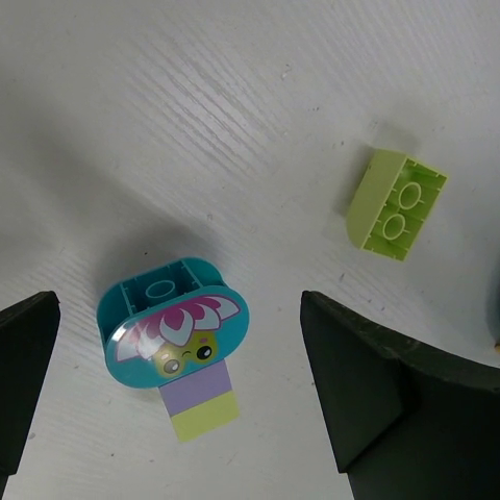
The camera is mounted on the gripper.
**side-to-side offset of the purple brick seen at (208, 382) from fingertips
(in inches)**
right 0.5

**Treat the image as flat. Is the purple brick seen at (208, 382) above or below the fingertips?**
below

